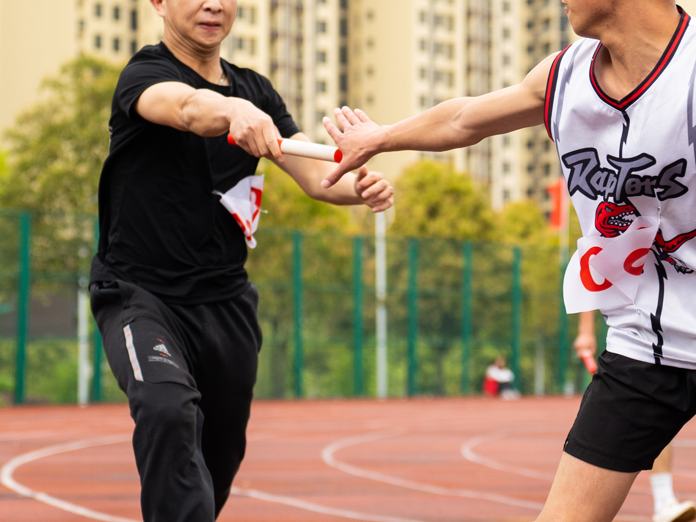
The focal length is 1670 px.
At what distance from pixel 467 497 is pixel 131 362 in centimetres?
748

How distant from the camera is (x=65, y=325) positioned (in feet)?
91.3

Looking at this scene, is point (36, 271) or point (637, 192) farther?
point (36, 271)

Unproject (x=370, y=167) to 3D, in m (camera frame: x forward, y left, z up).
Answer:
(6.01, -0.08, 0.34)

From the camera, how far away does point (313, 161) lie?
5200mm

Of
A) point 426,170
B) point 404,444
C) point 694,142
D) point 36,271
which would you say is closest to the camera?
point 694,142

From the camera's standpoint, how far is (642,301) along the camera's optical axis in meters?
4.13

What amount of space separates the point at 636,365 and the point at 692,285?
26cm

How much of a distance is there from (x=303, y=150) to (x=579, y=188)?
1.03 meters

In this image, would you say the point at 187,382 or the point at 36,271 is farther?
the point at 36,271

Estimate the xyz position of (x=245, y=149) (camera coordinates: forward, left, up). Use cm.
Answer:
(507, 31, 34)

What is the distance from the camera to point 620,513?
36.5ft

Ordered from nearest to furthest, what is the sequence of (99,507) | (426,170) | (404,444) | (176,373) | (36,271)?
1. (176,373)
2. (99,507)
3. (404,444)
4. (36,271)
5. (426,170)

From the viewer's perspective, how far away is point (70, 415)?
24747 mm

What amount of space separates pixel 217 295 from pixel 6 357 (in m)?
22.0

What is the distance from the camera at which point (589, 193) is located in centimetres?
412

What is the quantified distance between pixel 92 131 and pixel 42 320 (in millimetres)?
20697

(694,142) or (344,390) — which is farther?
(344,390)

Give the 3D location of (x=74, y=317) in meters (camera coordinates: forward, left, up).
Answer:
(27.93, 4.51, -0.91)

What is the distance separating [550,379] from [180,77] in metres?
32.4

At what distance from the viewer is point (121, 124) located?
17.3 ft

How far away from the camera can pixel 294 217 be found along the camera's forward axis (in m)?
49.3

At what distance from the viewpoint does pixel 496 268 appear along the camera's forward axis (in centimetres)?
3588
